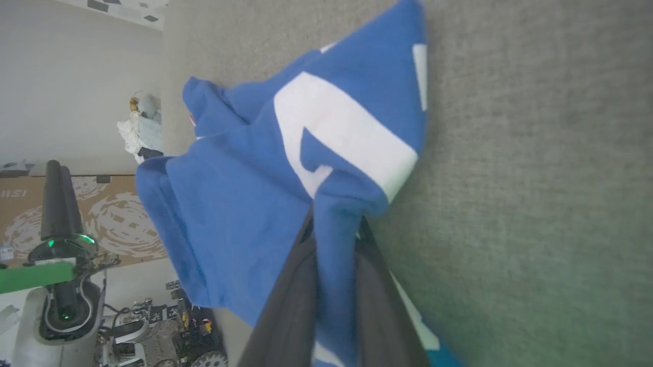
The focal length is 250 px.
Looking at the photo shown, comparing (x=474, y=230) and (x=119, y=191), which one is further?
(x=119, y=191)

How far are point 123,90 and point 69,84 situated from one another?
256 mm

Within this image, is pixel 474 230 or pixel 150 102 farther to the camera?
pixel 150 102

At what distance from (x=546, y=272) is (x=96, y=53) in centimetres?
209.4

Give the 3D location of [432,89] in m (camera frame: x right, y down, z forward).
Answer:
(0.034, -0.030, 0.080)

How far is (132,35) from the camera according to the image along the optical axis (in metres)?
1.516

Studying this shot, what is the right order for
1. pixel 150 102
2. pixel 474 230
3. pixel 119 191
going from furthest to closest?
pixel 119 191
pixel 150 102
pixel 474 230

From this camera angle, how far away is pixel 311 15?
0.115m

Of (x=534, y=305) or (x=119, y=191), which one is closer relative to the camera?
(x=534, y=305)

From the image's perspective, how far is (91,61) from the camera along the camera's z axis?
139.1 centimetres

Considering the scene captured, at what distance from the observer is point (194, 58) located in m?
0.264

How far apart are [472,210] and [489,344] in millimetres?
42

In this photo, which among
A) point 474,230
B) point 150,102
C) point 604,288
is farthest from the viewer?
point 150,102

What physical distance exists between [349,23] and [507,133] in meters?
0.072

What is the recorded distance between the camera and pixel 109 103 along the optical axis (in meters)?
1.468

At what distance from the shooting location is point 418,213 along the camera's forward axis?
0.089 metres

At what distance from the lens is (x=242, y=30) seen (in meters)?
0.167

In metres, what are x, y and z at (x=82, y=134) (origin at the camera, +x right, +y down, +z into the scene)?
(-1.403, -0.282, 1.393)

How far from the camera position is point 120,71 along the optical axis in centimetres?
148.9

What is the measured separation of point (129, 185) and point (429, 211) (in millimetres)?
1801

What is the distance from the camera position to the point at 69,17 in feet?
4.263

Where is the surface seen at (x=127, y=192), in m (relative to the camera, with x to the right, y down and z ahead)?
(-1.162, 0.059, 1.443)
